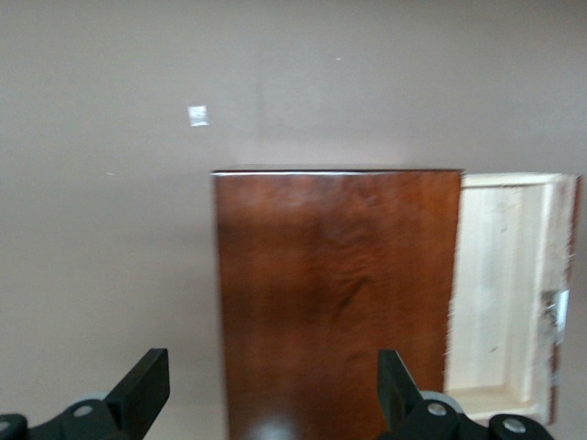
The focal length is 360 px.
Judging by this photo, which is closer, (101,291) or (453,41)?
(453,41)

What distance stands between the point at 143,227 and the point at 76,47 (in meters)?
0.280

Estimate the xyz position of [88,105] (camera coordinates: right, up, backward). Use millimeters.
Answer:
(-312, 178, -530)

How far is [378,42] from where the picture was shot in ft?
1.741

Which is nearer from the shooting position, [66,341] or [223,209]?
[223,209]

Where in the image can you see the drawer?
[501,284]

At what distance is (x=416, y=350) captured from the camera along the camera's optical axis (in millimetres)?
397

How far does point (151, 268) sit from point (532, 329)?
564 millimetres

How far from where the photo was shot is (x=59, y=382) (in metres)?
0.612

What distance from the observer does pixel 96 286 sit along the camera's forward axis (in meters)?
0.583

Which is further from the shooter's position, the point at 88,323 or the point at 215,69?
the point at 88,323

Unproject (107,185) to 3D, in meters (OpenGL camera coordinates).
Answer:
(-0.295, 0.060, -0.553)

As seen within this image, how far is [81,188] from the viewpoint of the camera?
1.812 feet

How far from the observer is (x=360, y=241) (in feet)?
1.215

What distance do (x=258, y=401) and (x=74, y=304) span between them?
382mm

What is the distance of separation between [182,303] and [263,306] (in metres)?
0.270

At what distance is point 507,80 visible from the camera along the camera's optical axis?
1.799 ft

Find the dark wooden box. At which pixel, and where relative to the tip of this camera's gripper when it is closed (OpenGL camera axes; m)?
(338, 294), offset (0.056, -0.013, -0.216)

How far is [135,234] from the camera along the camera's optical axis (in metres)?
0.570
